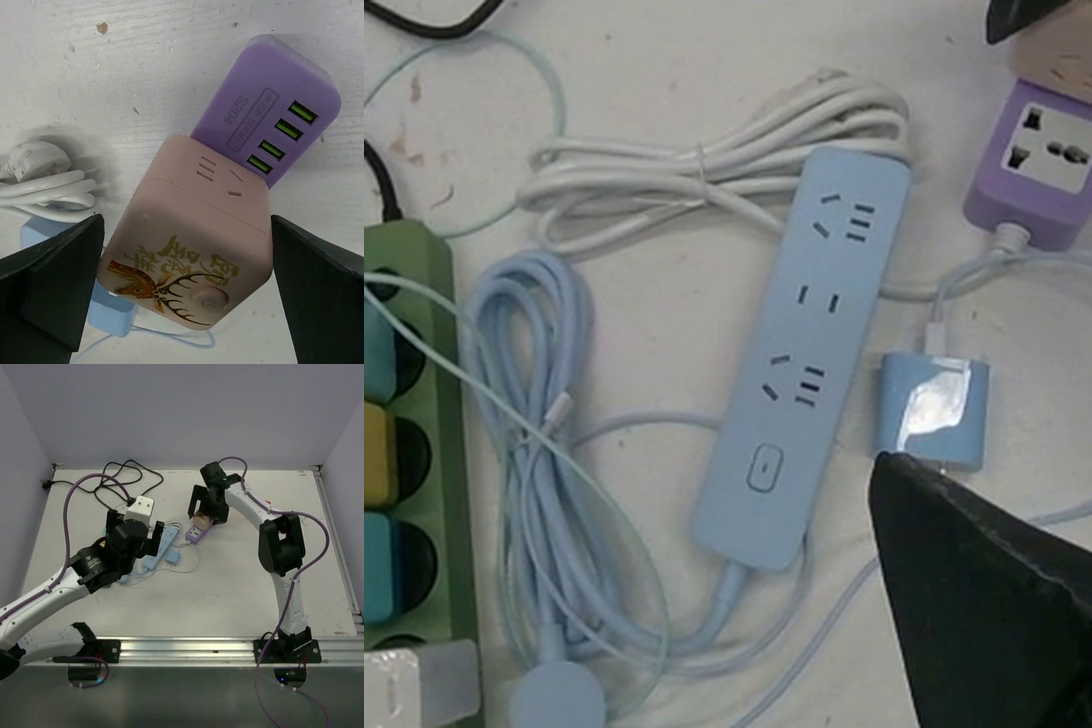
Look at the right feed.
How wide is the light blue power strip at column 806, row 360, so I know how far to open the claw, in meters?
0.044

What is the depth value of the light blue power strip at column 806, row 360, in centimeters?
35.6

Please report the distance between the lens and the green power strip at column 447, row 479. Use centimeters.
38.0

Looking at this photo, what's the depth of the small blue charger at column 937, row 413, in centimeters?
34.9

